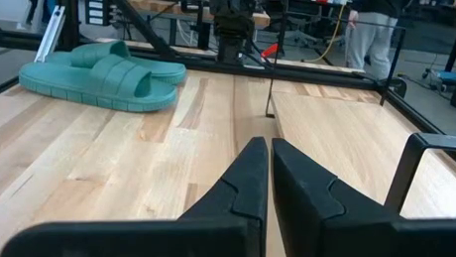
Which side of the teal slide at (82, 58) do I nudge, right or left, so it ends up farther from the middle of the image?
Right.
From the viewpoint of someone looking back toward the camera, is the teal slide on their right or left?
Right.
